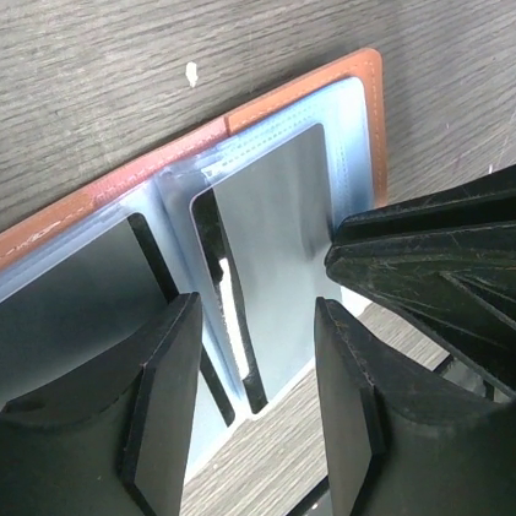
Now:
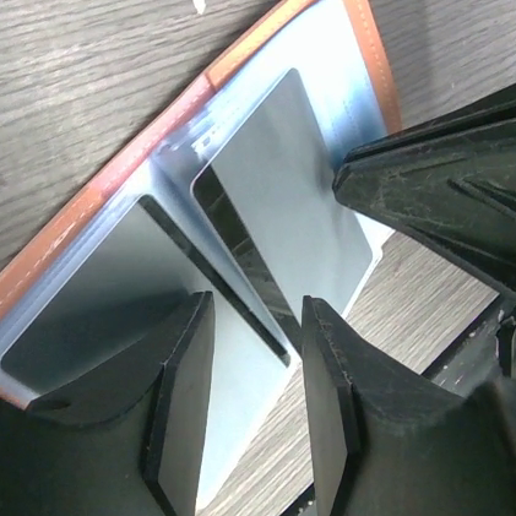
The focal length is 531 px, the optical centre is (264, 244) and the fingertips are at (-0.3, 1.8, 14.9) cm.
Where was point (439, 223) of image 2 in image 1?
[426, 305]
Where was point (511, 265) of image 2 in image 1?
[495, 344]
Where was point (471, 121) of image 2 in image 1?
[464, 208]
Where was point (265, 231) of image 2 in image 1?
[250, 267]
